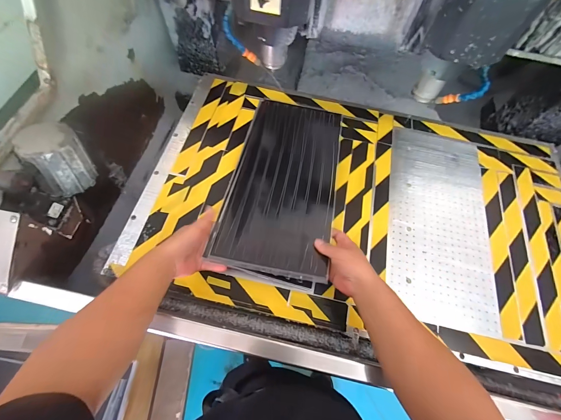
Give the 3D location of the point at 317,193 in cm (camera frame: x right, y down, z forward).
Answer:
(8.0, -3.7, 57.2)

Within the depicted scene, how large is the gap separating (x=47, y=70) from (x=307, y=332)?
726 millimetres

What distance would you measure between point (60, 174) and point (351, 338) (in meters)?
0.633

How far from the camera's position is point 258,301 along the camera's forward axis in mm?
502

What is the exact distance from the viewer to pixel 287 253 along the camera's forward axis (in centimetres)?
49.9

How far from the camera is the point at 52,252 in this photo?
19.23 inches

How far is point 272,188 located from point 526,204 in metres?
0.609

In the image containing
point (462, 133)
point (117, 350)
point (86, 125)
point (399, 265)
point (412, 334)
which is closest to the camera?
point (117, 350)

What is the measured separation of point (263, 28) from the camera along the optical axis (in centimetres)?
54.0

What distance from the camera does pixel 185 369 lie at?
0.969m

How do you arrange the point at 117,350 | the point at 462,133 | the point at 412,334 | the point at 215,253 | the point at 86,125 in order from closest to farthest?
the point at 117,350 → the point at 412,334 → the point at 215,253 → the point at 86,125 → the point at 462,133

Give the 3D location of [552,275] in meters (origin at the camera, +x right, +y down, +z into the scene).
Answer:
(0.577, 0.140, 0.556)

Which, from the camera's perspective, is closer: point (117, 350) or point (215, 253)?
point (117, 350)

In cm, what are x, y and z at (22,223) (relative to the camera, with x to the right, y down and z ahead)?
(-41.0, 2.1, 41.6)

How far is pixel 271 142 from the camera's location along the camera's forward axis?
640 mm

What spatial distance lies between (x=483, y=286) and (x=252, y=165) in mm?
549

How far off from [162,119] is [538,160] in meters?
1.138

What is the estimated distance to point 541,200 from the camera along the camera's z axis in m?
0.634

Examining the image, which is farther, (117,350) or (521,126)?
(521,126)

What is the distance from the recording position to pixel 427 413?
0.314 metres

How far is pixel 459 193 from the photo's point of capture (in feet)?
2.064

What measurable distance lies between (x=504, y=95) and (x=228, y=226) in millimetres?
1194

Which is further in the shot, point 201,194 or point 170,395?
point 170,395
